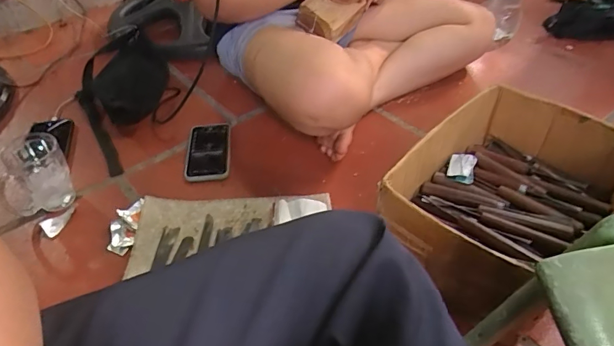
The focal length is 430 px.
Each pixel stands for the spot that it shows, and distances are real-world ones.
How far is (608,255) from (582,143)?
0.38 metres

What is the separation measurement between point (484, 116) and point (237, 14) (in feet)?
1.71

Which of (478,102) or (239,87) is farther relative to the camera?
(239,87)

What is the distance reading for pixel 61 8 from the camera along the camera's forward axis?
3.964ft

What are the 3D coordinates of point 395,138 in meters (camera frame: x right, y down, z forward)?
(0.168, -0.066, 0.821)

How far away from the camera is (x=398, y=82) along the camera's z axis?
3.046ft

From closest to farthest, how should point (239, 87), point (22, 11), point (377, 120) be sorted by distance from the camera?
point (377, 120) < point (239, 87) < point (22, 11)

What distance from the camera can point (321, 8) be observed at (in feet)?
2.66

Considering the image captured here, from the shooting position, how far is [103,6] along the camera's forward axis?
136.3 centimetres

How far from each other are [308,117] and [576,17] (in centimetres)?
84.1

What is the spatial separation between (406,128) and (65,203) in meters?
0.64

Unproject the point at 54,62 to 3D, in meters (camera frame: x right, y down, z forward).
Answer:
(-0.633, -0.276, 1.080)

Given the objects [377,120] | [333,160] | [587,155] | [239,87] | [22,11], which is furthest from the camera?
[22,11]

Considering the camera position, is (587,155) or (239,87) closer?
(587,155)

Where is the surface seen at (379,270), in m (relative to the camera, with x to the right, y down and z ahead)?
(0.056, 0.076, 0.336)

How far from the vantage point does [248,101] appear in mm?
959

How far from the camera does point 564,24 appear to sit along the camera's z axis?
1082 millimetres

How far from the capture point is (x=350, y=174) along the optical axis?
765 millimetres

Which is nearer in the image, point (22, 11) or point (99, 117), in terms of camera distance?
point (99, 117)

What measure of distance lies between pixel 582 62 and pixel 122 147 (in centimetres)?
105.4

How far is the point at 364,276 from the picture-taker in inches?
13.10

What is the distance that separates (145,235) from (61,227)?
0.14 m

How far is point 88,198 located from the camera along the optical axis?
2.401ft
